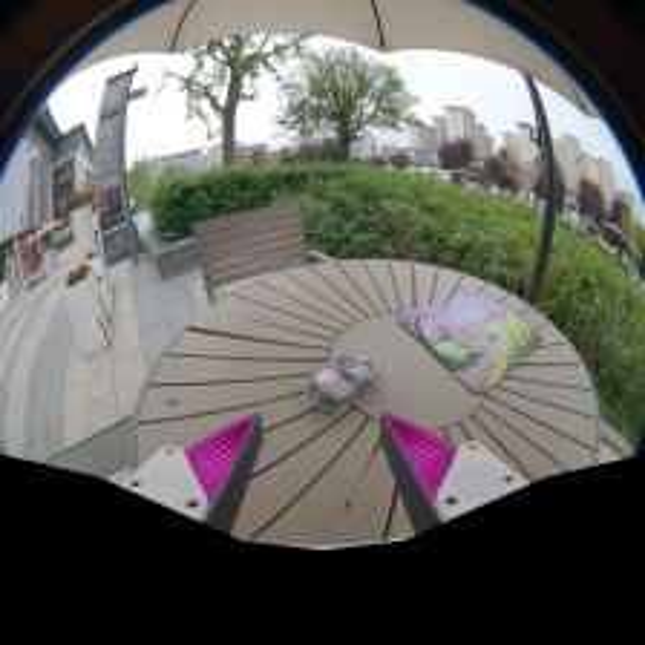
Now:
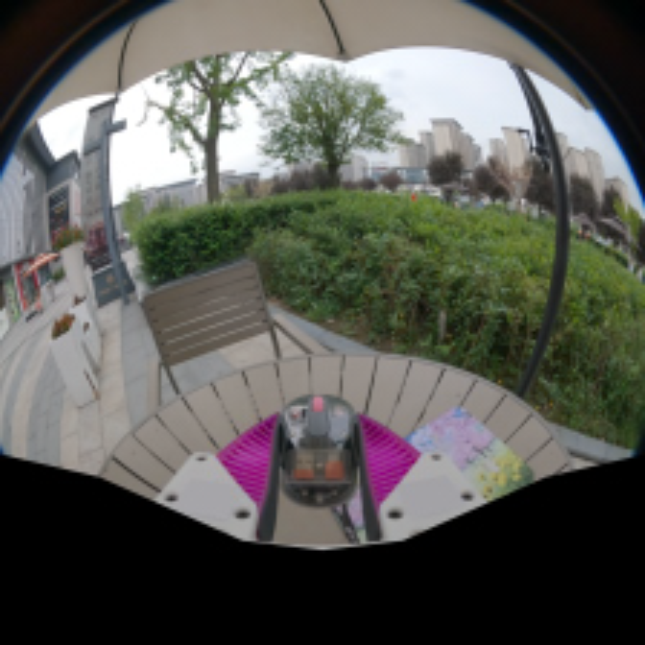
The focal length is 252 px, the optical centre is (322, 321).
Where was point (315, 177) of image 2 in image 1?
[324, 151]
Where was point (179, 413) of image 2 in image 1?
[259, 290]
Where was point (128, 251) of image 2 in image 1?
[136, 216]
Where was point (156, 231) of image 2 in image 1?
[176, 189]
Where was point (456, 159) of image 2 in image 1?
[467, 146]
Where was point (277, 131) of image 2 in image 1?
[294, 104]
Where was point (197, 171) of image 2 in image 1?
[212, 138]
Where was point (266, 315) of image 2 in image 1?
[304, 250]
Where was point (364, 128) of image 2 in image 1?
[379, 107]
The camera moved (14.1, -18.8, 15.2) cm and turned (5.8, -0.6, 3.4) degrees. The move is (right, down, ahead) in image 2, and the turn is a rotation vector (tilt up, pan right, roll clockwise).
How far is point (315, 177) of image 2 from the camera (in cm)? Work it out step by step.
Match in image 1: (324, 151)
Lens distortion: too large to triangulate
Depth: about 525.3 cm
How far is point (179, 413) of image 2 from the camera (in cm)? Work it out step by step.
Match in image 1: (259, 290)
Lens distortion: too large to triangulate
Depth: about 41.7 cm
